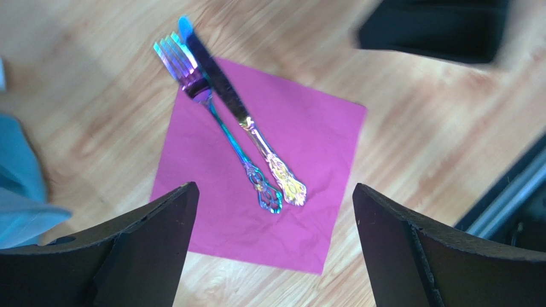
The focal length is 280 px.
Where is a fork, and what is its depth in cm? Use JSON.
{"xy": [175, 54], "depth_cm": 27.3}
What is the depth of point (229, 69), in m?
0.285
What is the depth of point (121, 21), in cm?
26.3
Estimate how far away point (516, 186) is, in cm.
36.2
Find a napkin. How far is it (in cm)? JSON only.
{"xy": [309, 122], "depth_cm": 30.4}
